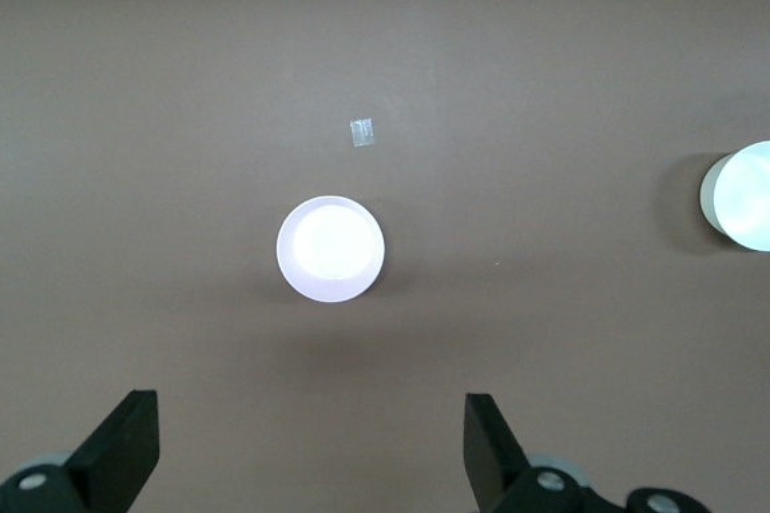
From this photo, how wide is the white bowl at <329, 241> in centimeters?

12.4

